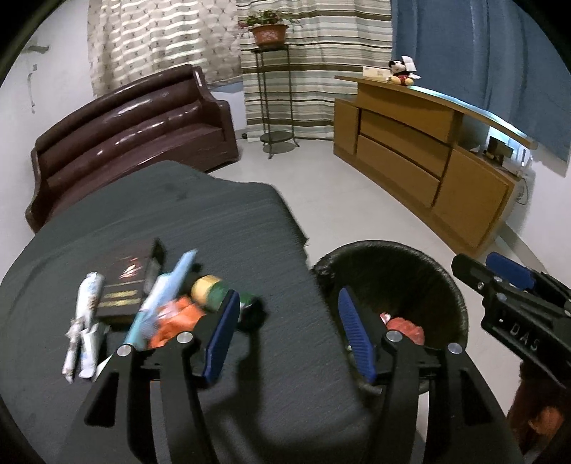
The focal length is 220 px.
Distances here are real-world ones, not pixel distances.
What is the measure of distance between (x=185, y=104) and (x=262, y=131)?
80.9 centimetres

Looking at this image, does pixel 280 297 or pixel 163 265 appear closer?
pixel 280 297

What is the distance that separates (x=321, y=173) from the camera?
4.853 feet

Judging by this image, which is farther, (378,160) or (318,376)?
(378,160)

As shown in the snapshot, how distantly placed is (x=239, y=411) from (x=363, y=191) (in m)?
1.353

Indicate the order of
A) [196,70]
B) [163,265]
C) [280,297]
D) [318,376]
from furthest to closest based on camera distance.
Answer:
[196,70]
[163,265]
[280,297]
[318,376]

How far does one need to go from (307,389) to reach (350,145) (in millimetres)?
1558

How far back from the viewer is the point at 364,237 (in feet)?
3.337

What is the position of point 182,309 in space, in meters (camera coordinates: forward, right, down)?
(0.124, -0.068, 0.045)

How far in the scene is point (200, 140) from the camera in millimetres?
1420

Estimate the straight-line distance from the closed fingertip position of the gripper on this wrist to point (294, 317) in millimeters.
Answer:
26

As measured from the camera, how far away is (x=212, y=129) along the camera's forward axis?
1.474 meters

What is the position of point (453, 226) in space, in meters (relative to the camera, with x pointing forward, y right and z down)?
(0.829, 0.777, -0.064)

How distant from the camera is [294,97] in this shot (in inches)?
64.24

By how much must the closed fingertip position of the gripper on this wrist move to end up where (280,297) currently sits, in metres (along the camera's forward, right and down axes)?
(0.030, -0.006, 0.009)

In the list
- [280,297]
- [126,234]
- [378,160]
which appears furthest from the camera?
[378,160]

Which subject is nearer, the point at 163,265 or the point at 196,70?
the point at 163,265

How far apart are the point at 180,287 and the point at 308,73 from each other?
6.582ft

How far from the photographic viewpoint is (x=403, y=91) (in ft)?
2.417

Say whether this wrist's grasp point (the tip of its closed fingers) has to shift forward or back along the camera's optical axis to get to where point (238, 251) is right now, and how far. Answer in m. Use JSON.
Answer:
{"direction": "forward", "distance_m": 0.069}

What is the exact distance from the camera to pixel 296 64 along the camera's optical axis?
1451 mm

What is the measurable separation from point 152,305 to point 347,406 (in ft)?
0.470

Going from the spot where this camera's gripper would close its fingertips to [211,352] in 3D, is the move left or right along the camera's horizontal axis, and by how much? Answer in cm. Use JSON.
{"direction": "left", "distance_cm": 2.8}

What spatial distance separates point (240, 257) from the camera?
7.61 inches

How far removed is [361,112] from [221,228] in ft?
4.337

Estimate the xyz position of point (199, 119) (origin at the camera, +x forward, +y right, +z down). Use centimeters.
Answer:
(164.6, -81.0, -108.3)

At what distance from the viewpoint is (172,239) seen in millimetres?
218
